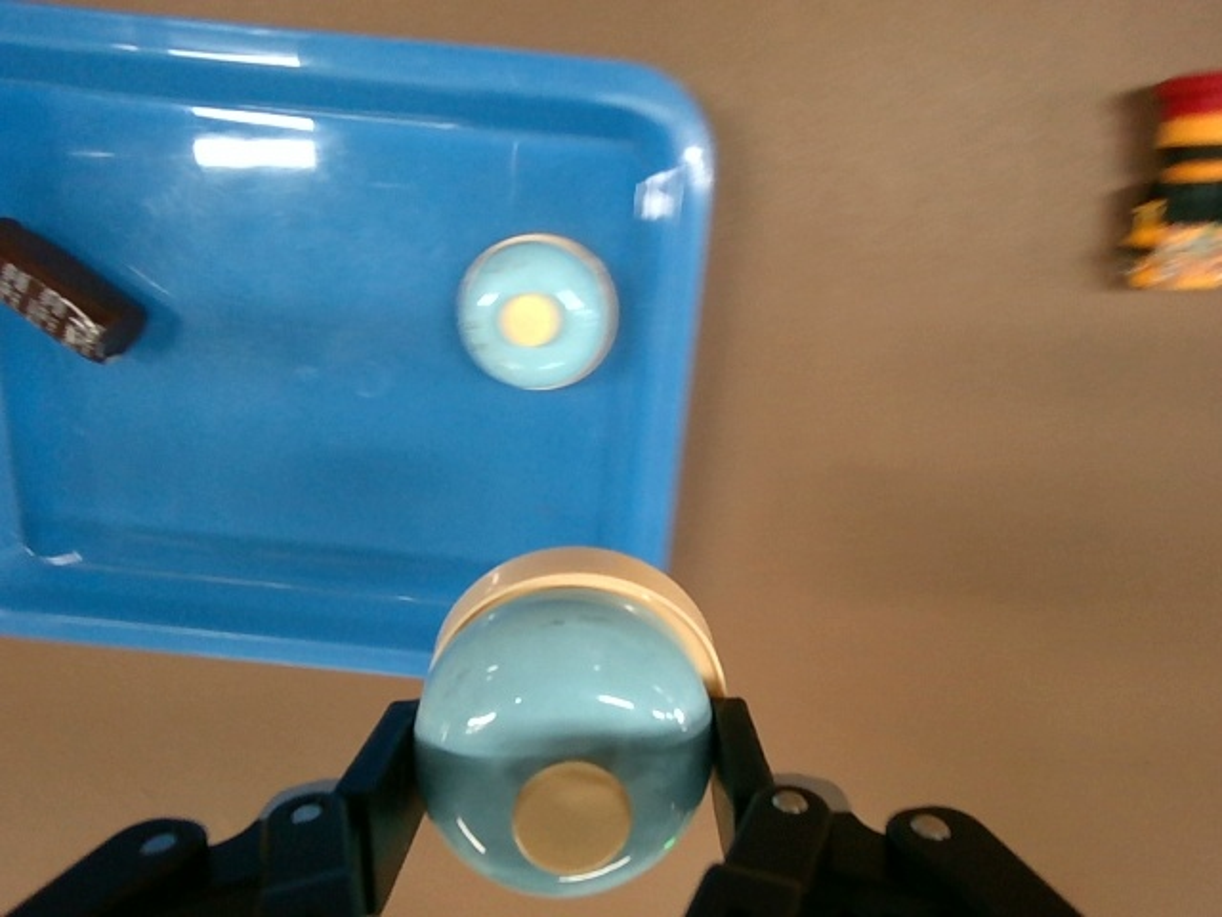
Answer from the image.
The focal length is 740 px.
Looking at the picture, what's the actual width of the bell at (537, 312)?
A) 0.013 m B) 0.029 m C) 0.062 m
C) 0.062 m
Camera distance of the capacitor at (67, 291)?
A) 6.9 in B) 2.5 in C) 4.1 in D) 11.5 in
D) 11.5 in
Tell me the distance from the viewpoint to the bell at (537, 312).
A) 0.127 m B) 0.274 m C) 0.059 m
B) 0.274 m
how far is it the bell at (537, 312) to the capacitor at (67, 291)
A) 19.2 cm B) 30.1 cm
A) 19.2 cm
